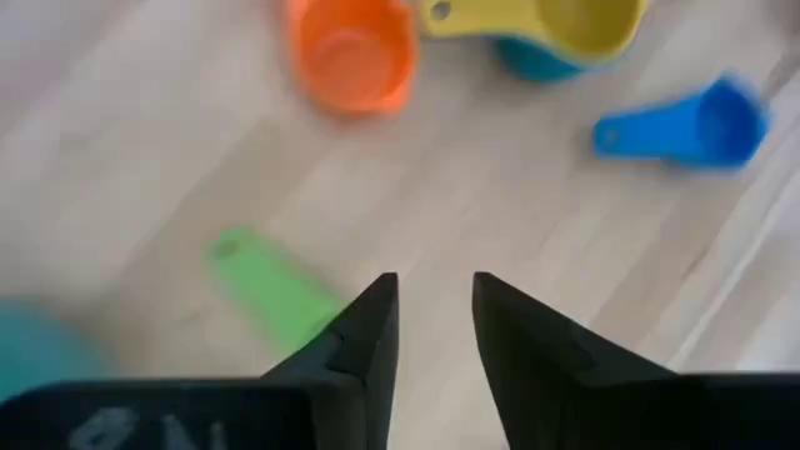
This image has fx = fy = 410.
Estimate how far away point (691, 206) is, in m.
0.339
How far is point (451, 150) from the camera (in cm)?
29.2
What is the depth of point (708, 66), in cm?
33.7
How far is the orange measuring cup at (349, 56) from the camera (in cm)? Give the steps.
True size ≈ 7.4 cm
Endpoints: (293, 56), (416, 56)
Size in the image = 416 - 293 = 123 px
Depth = focal length × true size / size in the image = 410 × 7.4 / 123 = 24.7 cm
